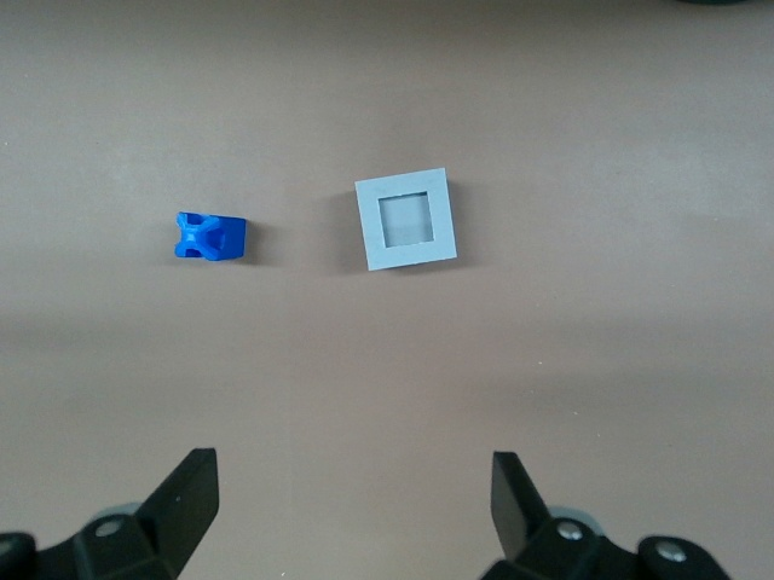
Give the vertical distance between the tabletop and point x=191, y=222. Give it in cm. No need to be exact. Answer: around 8 cm
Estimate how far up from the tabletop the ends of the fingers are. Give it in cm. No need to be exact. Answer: around 40 cm
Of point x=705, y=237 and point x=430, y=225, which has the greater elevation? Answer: point x=430, y=225
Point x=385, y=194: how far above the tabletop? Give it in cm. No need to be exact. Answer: around 8 cm
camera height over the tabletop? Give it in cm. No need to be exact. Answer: around 55 cm
